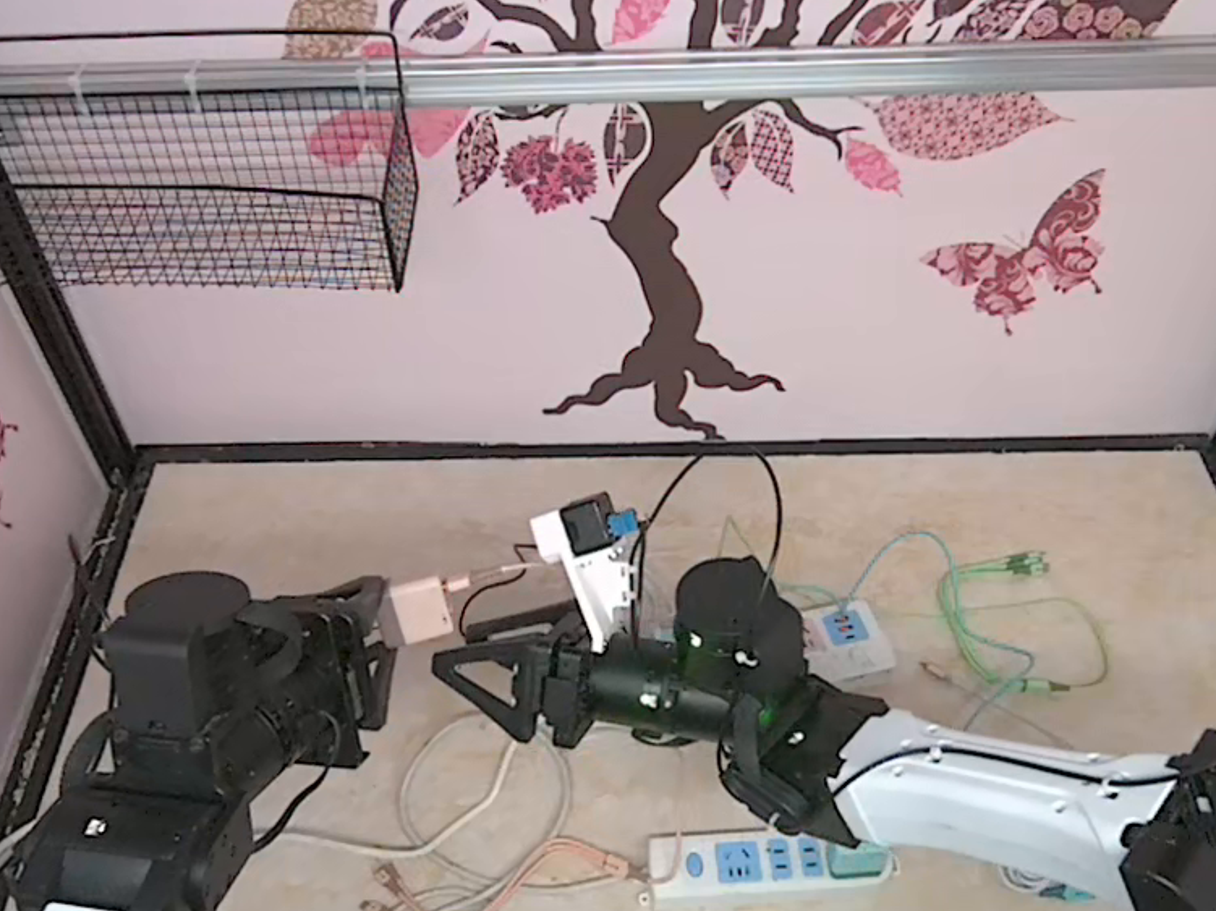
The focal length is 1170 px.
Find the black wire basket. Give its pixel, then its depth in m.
(264, 161), 0.968 m
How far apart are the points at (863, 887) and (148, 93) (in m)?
0.83
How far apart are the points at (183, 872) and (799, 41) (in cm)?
78.4
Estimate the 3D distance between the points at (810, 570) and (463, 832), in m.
0.42
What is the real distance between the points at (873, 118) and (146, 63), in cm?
59.6
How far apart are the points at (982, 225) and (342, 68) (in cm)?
58.5
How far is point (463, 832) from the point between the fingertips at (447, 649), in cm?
25.6
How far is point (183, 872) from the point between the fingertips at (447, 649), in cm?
27.2
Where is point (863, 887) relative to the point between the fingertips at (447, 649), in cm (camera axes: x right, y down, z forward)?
29.8, 19.5, 14.5
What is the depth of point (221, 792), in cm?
55.3
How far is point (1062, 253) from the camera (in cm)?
113.3
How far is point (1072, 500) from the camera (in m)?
1.19
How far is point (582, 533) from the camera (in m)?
0.71
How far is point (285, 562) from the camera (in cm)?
115.2
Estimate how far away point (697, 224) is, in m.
1.09
